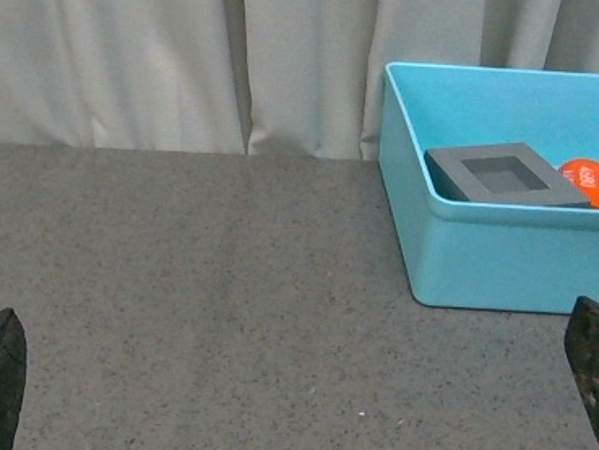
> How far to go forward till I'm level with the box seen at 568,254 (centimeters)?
29.1 centimeters.
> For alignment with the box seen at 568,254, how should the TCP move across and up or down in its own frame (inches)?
In the gripper's frame, pointing the fingers straight at the box seen at 568,254 calls for a shift of 9.0 inches right and 7.3 inches down.
